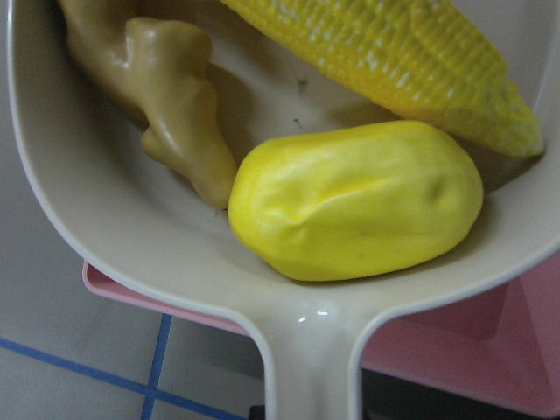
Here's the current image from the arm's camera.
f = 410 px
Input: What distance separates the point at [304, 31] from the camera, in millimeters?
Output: The camera is 138 mm from the point at [304, 31].
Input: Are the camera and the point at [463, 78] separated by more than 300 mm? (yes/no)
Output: no
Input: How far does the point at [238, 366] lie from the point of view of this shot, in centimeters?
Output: Maybe 37.9 cm.
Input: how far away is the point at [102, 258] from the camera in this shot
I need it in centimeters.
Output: 13.7 cm.
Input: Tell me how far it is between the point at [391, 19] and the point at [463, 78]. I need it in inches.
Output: Somewhere around 1.2 in.
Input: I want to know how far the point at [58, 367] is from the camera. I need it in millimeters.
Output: 414 mm or so.
